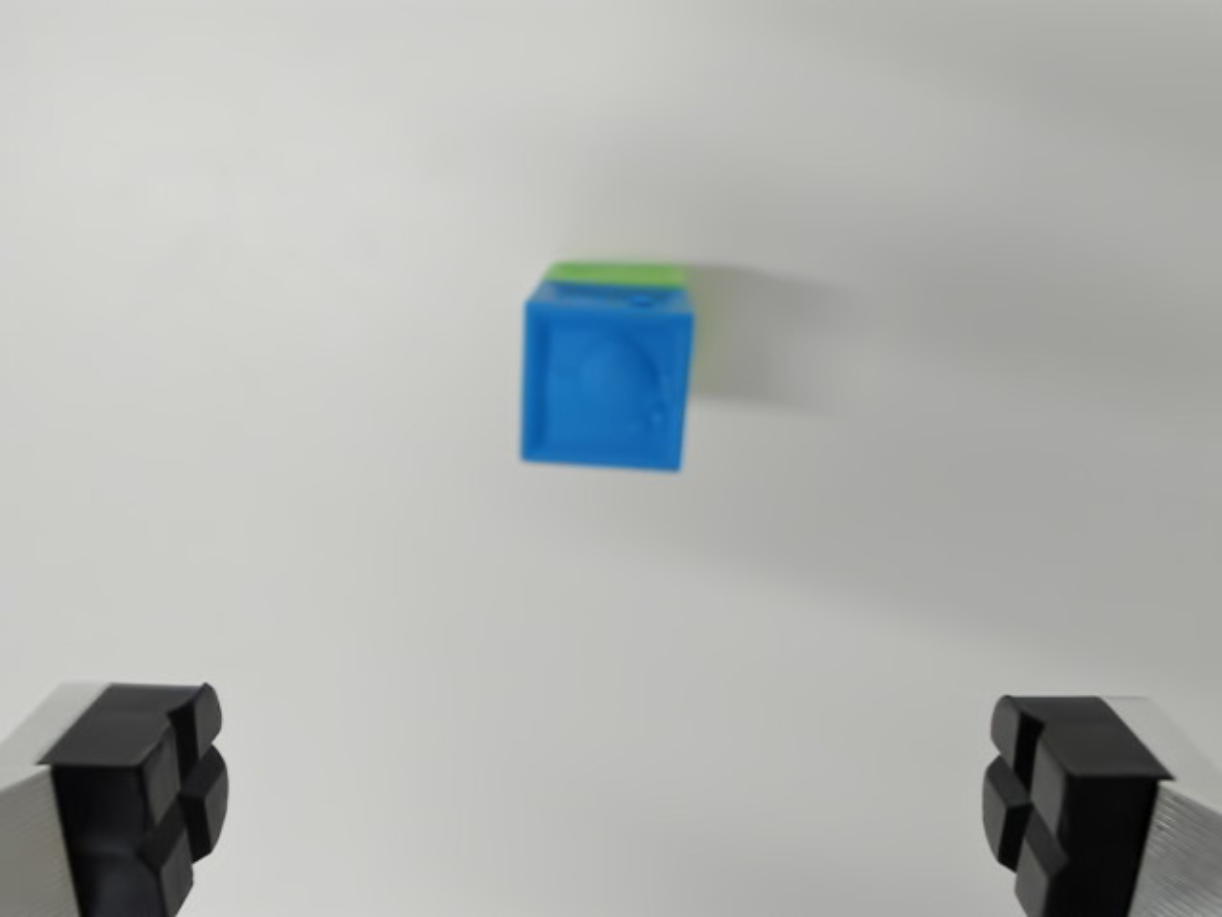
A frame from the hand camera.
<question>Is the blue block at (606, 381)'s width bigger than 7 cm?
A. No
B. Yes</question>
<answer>A</answer>
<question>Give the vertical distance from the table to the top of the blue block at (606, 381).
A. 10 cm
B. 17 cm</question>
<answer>A</answer>
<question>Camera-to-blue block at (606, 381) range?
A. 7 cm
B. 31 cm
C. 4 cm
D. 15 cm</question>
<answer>B</answer>
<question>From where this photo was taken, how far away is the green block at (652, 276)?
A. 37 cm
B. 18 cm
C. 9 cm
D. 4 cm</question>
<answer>A</answer>
